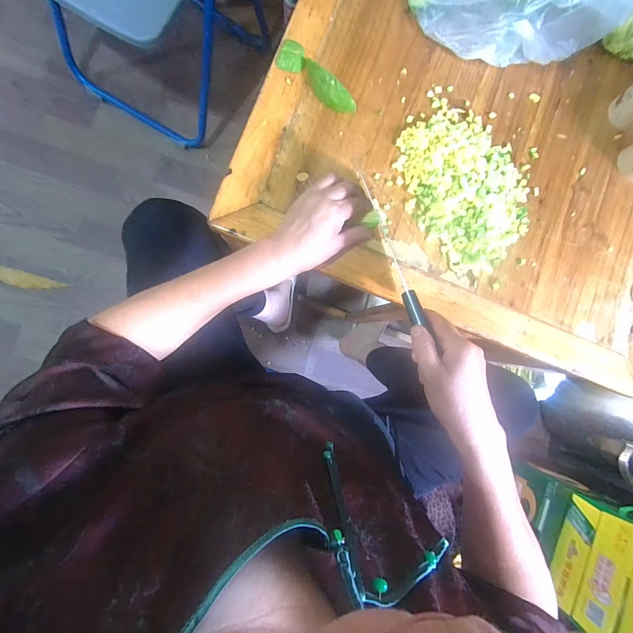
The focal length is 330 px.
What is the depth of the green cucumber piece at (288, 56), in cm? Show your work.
Edges: (290, 39), (290, 73)
Actual span ≈ 4.5 cm
Span in pixels = 73 - 39 = 34 px
Distance from the camera = focal length × actual span / span in pixels = 330 × 4.5 / 34 = 43.7 cm
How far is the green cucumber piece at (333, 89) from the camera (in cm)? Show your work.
Edges: (305, 60), (356, 111)
Actual span ≈ 9.4 cm
Span in pixels = √((356 - 305)² + (111 - 60)²) = 72 px
Distance from the camera = focal length × actual span / span in pixels = 330 × 9.4 / 72 = 43.1 cm
